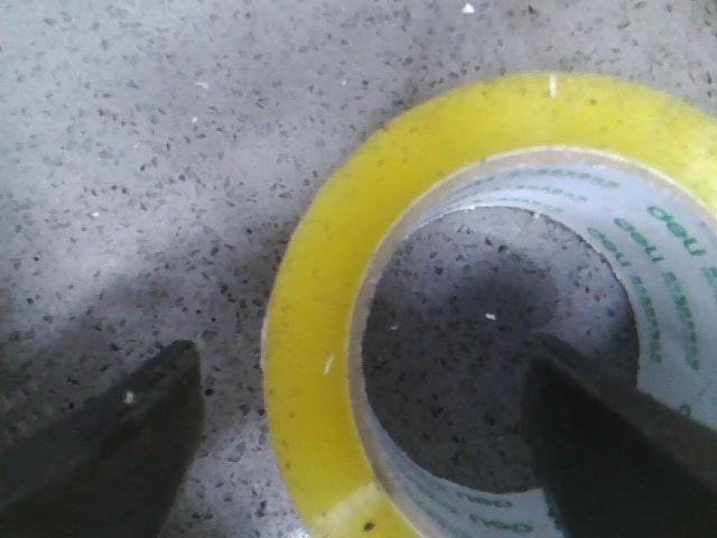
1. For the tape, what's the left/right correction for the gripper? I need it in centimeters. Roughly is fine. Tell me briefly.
5 centimeters right to line up with the tape.
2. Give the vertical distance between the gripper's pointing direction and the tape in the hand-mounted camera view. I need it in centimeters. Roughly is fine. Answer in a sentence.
Move 5 centimeters up.
